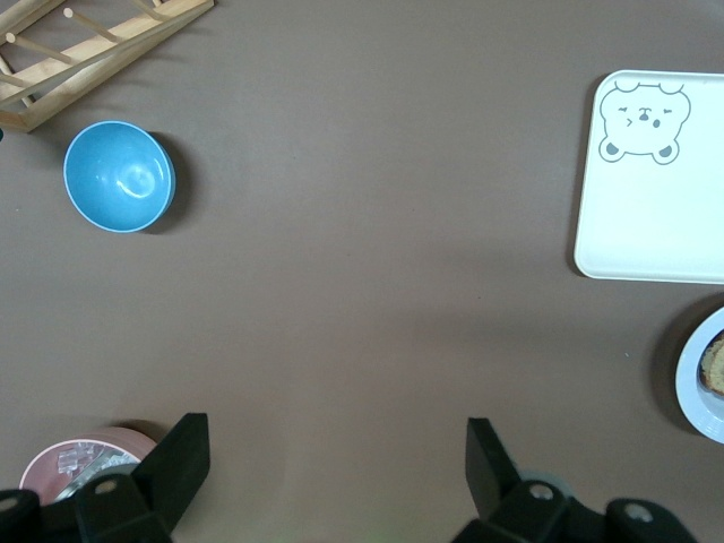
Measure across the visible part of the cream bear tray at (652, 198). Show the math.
Physical size ≈ 26.8 cm
Opposite edges: (648, 279), (657, 72)
Size in the image = √((657 − 648)² + (279 − 72)²) = 207 px
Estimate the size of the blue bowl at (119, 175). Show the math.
Physical size ≈ 13.3 cm
Opposite edges: (81, 213), (154, 139)
Size in the image = √((154 − 81)² + (213 − 139)²) = 104 px
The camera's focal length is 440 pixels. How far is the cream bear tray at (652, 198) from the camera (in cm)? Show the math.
Depth = focal length × physical size / size in the image = 440 × 26.8 / 207 = 57.0 cm
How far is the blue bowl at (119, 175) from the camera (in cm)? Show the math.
Depth = focal length × physical size / size in the image = 440 × 13.3 / 104 = 56.3 cm
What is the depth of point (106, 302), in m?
0.62
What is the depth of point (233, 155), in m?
0.58
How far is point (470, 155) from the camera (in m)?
0.58
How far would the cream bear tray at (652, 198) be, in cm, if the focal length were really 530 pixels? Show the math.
Depth = focal length × physical size / size in the image = 530 × 26.8 / 207 = 68.6 cm
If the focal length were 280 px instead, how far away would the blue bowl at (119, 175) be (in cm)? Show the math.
Depth = focal length × physical size / size in the image = 280 × 13.3 / 104 = 35.8 cm
